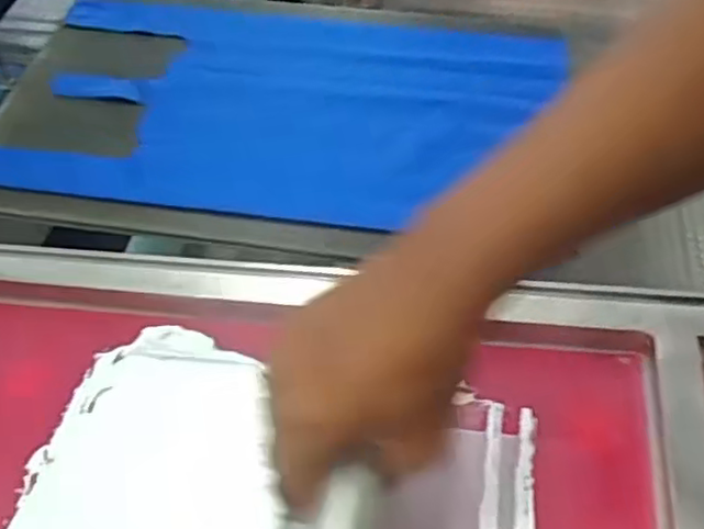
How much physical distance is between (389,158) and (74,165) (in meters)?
0.30

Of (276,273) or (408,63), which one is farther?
(408,63)

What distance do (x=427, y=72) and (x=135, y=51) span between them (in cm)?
32.8

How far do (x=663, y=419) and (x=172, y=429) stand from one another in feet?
1.05

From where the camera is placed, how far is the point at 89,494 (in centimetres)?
47.4

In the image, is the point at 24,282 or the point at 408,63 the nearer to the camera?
the point at 24,282

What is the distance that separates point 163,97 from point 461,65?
335mm

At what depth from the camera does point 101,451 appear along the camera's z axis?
0.49 m

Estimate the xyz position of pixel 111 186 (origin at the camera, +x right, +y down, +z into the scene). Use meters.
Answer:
(-0.227, -0.074, 0.689)

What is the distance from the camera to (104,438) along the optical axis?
50.1cm

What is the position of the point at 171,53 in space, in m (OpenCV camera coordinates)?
(-0.202, -0.237, 0.830)

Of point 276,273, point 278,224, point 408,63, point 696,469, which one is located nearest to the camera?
point 696,469

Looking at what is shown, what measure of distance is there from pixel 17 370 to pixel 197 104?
0.35 metres

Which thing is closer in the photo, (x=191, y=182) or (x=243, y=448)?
(x=243, y=448)

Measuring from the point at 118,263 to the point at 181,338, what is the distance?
8.8cm

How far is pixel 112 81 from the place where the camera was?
789 millimetres

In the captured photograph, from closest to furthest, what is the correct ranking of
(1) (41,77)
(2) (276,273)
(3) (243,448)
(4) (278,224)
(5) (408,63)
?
(3) (243,448), (2) (276,273), (4) (278,224), (1) (41,77), (5) (408,63)

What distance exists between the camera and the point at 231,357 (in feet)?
1.72

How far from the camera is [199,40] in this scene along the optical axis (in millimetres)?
843

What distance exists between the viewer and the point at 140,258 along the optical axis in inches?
22.54

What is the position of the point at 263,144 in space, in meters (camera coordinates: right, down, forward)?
(-0.090, -0.121, 0.747)

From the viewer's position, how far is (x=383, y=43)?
86.7 cm

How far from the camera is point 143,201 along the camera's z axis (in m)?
0.69
